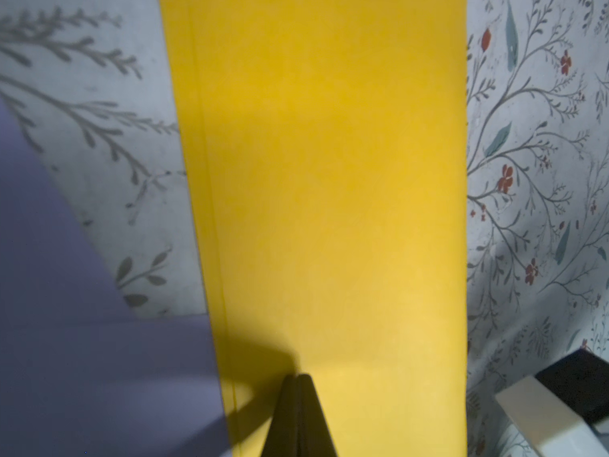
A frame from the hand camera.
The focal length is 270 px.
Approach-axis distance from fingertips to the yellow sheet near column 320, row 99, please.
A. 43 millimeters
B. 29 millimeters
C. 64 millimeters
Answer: B.
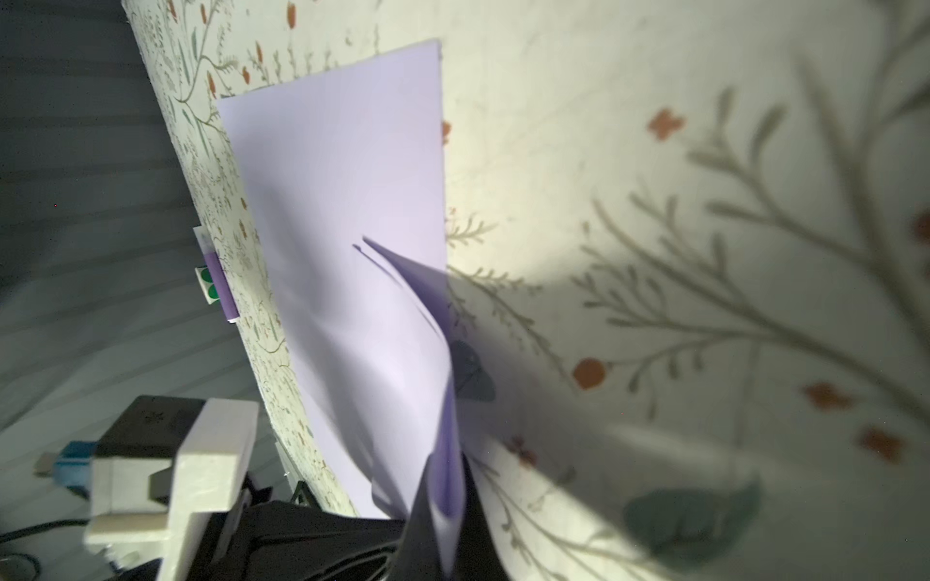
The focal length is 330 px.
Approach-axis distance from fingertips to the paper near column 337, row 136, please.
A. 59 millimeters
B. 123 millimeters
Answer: A.
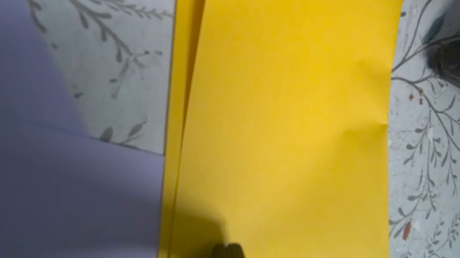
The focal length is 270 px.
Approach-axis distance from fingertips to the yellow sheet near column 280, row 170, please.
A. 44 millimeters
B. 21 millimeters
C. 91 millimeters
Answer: B.
